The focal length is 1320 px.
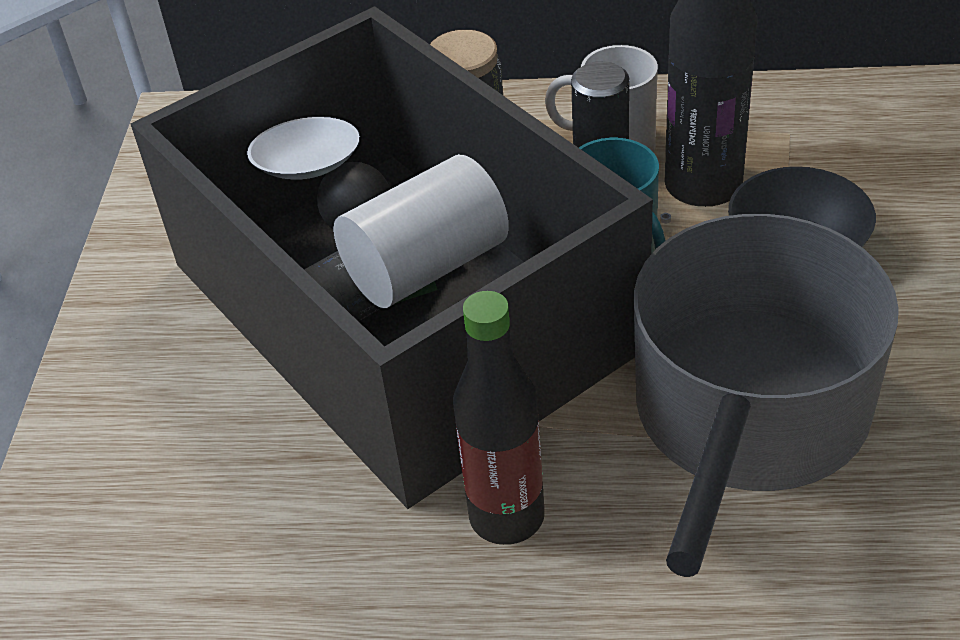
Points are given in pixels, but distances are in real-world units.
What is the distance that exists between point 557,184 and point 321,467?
1.004ft

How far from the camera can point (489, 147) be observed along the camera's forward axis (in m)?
1.17

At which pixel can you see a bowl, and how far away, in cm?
(303, 147), 121.0 cm

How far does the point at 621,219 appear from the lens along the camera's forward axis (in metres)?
1.01

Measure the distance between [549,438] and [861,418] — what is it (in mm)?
248

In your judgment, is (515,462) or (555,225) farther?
(555,225)

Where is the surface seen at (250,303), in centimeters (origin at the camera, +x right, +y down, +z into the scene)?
(-19.5, -1.4, 111.6)

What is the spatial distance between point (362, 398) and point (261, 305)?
0.502 feet

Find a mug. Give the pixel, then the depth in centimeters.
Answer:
(421, 230), 99.7 centimeters

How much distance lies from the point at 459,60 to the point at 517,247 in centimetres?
18.2

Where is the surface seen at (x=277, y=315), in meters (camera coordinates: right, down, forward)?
(-0.164, -0.004, 1.067)

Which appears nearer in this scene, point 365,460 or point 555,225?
point 365,460

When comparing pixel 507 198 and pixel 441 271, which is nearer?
pixel 441 271

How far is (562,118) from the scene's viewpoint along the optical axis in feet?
4.35

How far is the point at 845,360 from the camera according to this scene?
1111 mm

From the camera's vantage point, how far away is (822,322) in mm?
1126

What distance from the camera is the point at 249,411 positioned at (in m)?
1.13

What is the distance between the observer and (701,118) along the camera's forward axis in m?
1.19

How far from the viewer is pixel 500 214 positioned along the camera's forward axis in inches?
40.56
